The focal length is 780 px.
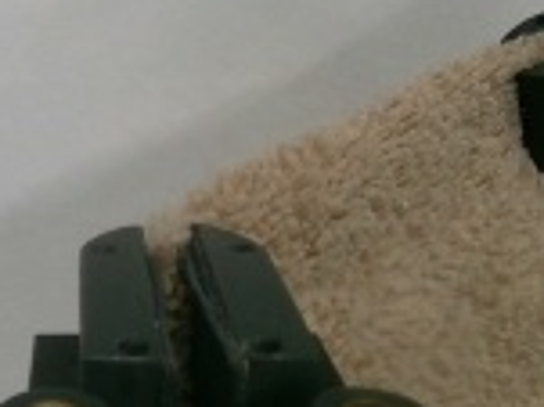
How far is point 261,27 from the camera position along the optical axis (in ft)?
0.76

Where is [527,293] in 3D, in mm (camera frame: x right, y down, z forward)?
(48, 18, 168)

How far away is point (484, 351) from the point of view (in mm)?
166

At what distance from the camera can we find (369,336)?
0.15m

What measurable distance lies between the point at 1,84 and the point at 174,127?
0.04 metres

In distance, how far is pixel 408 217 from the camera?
15.0 centimetres

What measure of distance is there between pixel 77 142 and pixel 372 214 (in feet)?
0.24

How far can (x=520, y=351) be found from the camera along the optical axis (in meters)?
0.17

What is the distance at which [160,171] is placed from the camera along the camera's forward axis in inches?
7.30

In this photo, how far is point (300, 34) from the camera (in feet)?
0.77

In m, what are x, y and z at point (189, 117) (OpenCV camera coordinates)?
(-0.021, -0.022, 0.199)

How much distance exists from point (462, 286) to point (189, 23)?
10.6cm

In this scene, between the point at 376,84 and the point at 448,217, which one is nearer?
the point at 448,217

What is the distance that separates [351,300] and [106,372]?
7.4cm

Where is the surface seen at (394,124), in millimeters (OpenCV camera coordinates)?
(20, -14, 145)

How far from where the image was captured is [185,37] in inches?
8.49

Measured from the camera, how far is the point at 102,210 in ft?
0.56

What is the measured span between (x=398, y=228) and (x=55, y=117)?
3.31 inches

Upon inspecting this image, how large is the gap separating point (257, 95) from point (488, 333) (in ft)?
0.28
